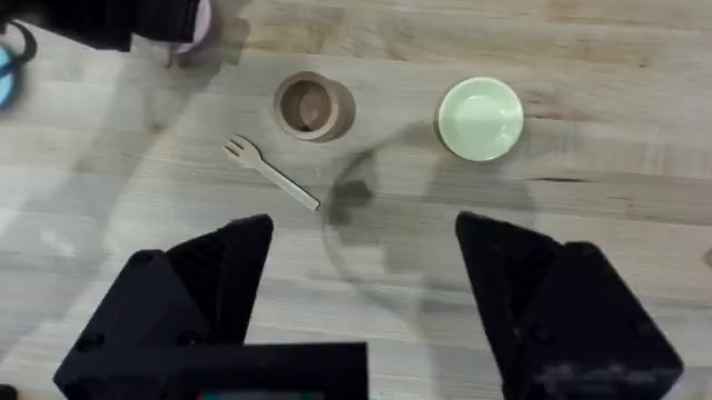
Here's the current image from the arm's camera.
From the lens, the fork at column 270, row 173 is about 41 cm away.
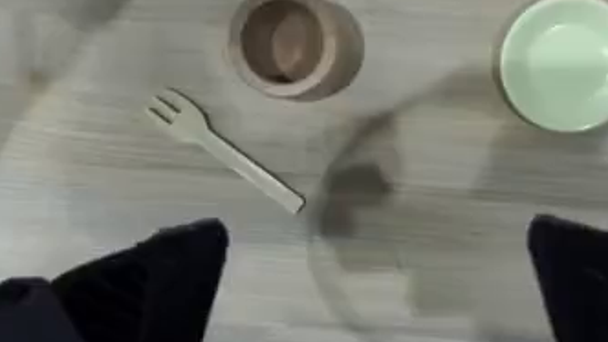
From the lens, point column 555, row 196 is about 39 cm away.
